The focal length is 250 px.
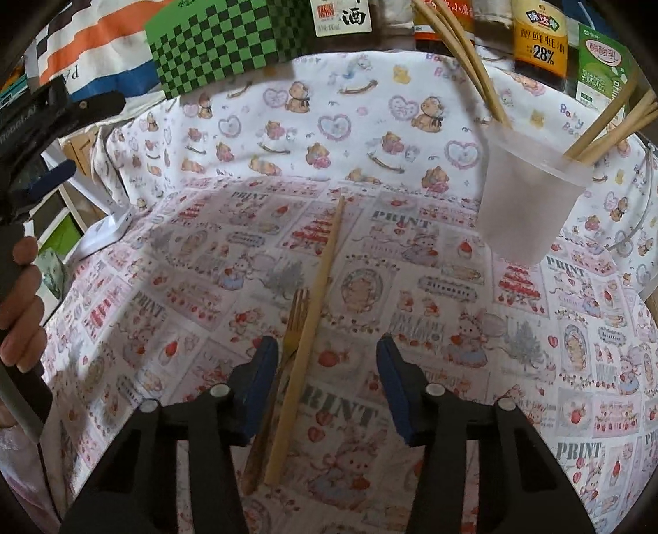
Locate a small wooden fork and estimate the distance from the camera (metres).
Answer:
(294, 324), 0.156 metres

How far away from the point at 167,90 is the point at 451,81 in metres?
0.319

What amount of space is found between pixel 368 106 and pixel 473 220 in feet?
0.486

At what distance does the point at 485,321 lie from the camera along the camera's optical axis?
5.52 inches

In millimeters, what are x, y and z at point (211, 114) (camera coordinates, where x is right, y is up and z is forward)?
(-146, 206, 245)

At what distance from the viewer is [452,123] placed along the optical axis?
0.180 metres

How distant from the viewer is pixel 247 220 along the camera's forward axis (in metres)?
0.240

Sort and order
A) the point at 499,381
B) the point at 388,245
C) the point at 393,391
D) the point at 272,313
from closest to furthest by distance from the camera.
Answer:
the point at 393,391
the point at 499,381
the point at 272,313
the point at 388,245

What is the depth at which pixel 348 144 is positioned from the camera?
238 mm

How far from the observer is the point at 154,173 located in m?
0.367

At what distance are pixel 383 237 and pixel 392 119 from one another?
0.119 meters

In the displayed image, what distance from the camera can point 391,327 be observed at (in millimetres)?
149

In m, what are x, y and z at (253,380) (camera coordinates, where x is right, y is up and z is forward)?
(-0.026, -0.037, 0.082)

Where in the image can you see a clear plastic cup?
(526, 205)

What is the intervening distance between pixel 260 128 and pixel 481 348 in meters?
0.301

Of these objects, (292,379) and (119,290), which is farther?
(119,290)

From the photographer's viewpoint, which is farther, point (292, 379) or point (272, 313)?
point (272, 313)

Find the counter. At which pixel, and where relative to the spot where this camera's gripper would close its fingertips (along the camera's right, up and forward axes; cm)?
(452, 328), offset (7.7, 0.4, 1.2)

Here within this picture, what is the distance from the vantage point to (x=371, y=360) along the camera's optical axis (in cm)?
13.6

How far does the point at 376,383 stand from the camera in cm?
12.7
